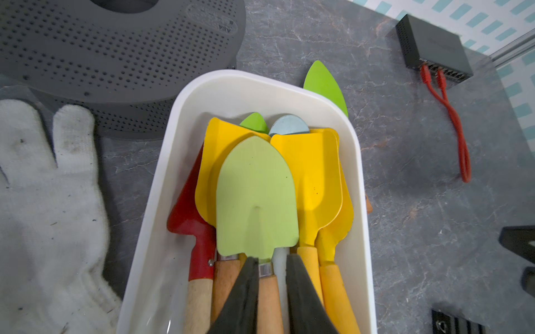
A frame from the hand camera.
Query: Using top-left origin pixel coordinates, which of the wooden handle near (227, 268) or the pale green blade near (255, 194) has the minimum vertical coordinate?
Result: The pale green blade.
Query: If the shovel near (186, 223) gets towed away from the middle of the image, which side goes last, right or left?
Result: Right.
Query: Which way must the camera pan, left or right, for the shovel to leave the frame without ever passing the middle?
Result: Right.
